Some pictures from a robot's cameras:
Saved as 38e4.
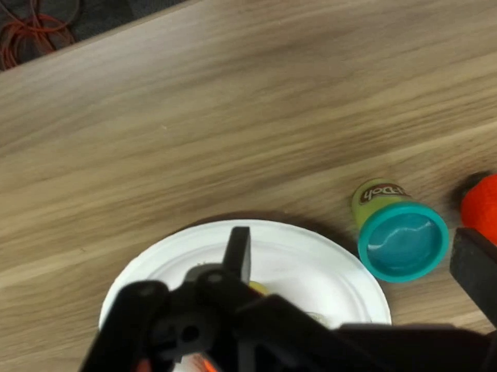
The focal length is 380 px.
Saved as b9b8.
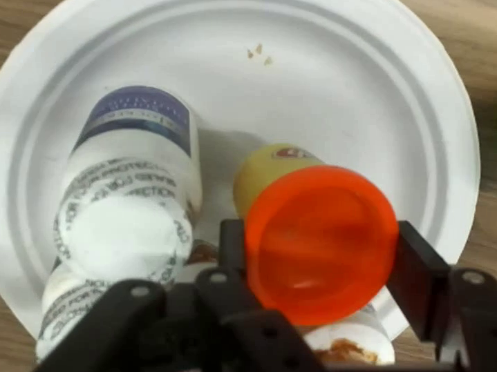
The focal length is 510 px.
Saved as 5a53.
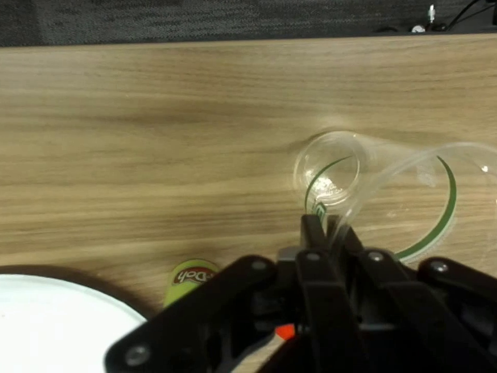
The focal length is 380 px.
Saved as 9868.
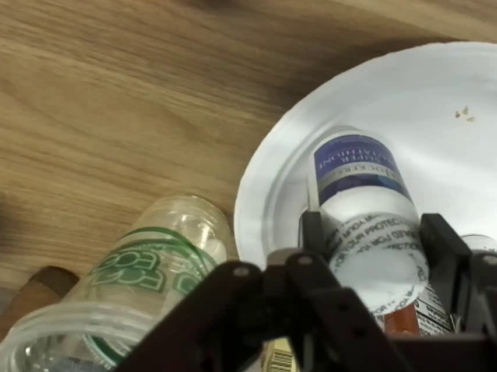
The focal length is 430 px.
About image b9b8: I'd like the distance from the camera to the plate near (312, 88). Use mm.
216 millimeters.
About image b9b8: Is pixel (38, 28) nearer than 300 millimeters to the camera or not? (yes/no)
Yes.
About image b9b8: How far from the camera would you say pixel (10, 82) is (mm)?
180 millimeters.
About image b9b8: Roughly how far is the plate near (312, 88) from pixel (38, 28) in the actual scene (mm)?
110 millimeters.
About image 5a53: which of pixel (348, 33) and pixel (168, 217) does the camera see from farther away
Pixel (348, 33).
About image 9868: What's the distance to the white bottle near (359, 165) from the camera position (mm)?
184 millimeters.
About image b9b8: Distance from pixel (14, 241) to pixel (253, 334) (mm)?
153 millimeters.
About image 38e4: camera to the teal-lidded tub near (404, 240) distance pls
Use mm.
211 millimeters.
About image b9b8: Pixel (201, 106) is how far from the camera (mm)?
214 millimeters.
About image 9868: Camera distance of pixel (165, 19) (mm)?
210 millimeters.
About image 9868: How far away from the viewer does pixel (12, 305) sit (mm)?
295 millimeters.
